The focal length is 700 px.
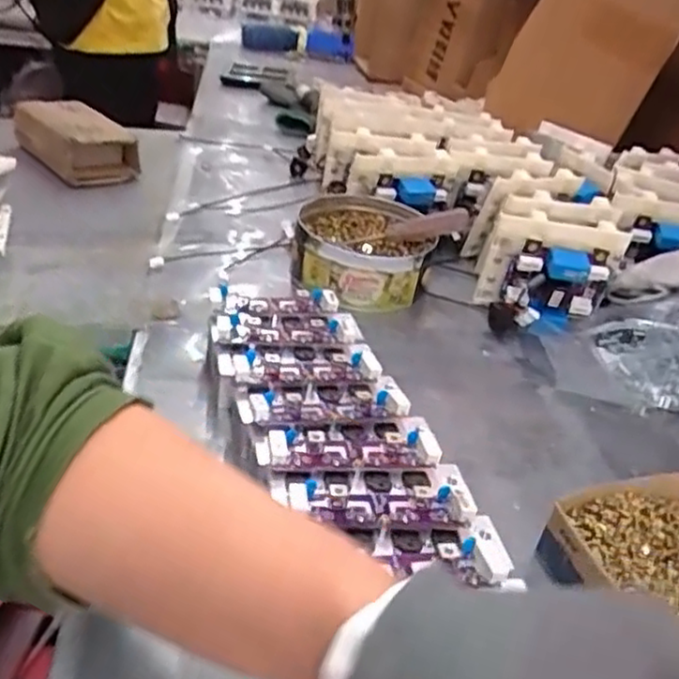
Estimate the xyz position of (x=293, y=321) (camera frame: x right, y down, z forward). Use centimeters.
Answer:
(-3.9, -1.5, 58.3)

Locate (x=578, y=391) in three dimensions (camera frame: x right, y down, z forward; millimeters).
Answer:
(209, 46, 612)

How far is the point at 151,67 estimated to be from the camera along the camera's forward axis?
158.0 cm

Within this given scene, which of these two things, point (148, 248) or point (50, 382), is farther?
point (148, 248)

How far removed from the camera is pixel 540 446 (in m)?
0.537

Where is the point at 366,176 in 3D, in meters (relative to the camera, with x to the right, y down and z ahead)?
(0.030, -0.182, 0.779)

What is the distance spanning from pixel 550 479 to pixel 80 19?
136.4cm

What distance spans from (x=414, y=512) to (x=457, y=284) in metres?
0.399

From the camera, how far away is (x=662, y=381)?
0.616 meters

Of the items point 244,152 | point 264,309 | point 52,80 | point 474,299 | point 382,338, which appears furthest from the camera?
point 52,80

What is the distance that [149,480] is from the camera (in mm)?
276

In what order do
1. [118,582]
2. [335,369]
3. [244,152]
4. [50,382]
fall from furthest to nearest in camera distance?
[244,152], [335,369], [50,382], [118,582]

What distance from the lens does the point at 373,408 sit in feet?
1.602

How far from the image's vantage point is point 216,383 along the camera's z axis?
52.3cm

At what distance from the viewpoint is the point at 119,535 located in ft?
0.879

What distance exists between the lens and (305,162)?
3.272 ft

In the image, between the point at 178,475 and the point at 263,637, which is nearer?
the point at 263,637

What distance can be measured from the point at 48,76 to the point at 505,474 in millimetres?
1688

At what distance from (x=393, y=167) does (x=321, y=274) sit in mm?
174

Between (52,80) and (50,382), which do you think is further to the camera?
(52,80)

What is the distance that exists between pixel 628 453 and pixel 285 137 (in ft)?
2.399

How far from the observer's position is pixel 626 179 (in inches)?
31.99

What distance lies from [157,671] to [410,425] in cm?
21.8
